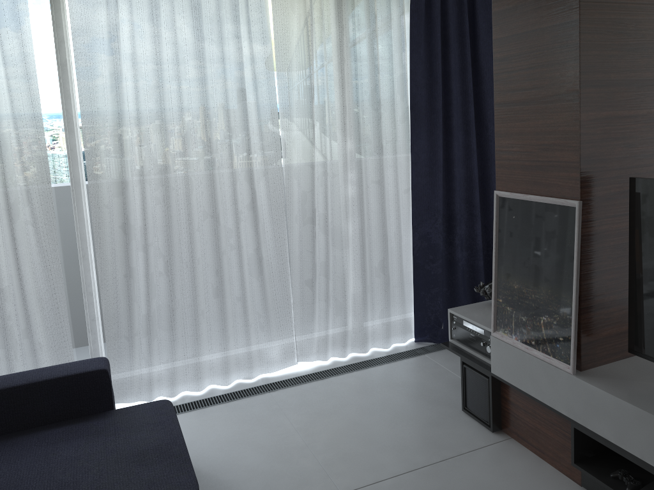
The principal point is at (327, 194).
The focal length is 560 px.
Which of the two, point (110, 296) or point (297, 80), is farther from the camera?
point (297, 80)

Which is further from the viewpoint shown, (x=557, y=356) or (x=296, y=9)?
(x=296, y=9)

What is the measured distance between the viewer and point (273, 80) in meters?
3.41

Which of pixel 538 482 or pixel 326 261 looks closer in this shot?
pixel 538 482

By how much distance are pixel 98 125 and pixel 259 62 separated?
0.99 meters

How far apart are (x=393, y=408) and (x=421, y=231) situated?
49.7 inches

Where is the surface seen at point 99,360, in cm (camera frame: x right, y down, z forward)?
(-109, 80, 270)

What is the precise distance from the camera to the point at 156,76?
312cm

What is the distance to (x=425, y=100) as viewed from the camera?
3836 mm

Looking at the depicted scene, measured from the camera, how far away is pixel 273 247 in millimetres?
3515

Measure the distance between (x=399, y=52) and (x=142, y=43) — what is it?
162cm

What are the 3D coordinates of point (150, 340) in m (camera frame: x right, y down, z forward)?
(-1.02, 0.84, 3.25)

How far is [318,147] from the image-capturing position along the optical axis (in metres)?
3.59

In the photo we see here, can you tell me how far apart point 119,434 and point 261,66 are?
211 cm

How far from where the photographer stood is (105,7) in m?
3.03

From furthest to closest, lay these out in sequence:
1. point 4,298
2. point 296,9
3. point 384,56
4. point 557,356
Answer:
1. point 384,56
2. point 296,9
3. point 4,298
4. point 557,356

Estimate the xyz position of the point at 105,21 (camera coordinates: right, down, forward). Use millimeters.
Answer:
(-1192, -935, 3038)

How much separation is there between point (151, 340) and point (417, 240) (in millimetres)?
1836

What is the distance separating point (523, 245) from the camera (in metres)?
2.50

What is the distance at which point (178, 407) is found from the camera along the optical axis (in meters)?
3.24

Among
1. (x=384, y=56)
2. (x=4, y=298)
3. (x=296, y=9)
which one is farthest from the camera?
(x=384, y=56)

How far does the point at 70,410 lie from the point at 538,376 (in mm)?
2092

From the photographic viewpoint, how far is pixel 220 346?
342 centimetres
